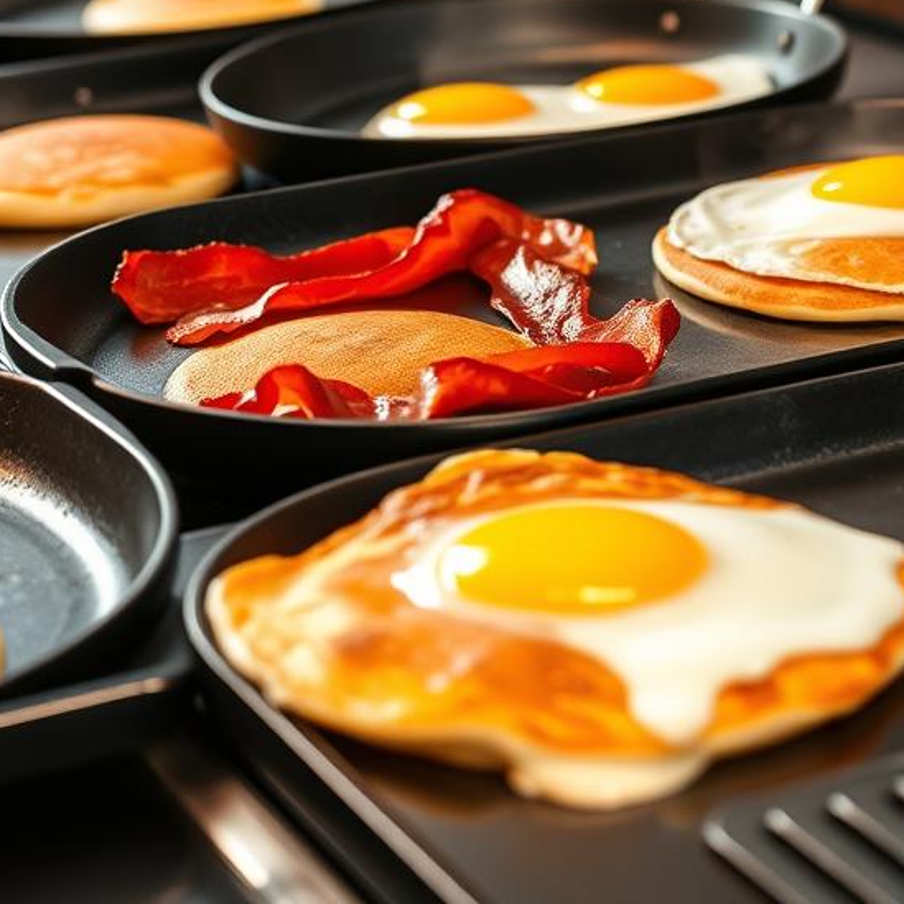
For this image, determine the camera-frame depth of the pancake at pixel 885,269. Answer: About 84.8 centimetres
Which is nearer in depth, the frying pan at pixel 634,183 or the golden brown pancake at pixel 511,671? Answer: The golden brown pancake
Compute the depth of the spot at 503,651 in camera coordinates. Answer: About 64.4 centimetres
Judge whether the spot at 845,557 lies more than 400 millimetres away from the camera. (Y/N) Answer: Y
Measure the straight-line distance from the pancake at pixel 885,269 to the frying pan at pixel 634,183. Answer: About 12.1 centimetres
